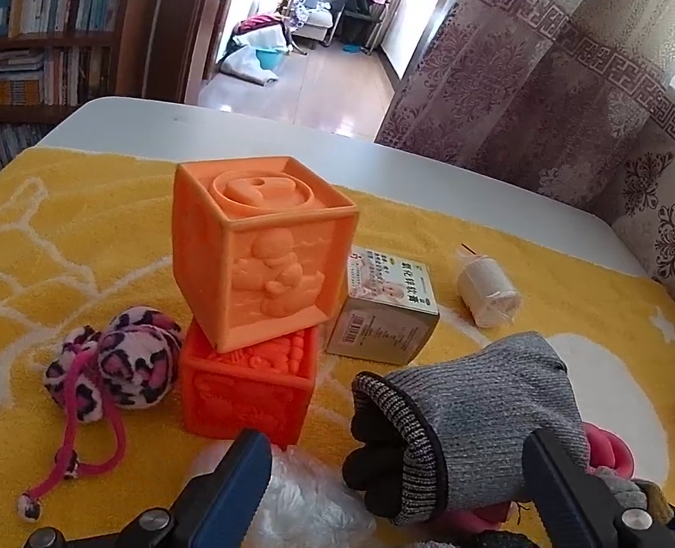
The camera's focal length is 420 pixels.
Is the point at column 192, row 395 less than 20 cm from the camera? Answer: yes
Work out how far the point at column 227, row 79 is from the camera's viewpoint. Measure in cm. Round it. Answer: That's 251 cm.
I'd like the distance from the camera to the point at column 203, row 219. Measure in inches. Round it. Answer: 5 in, roughly.
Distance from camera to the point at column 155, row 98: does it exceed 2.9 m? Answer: no
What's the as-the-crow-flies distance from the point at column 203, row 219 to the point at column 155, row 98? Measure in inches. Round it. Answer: 55 in
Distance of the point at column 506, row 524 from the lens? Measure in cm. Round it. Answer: The camera is 17 cm from the point at column 506, row 524.
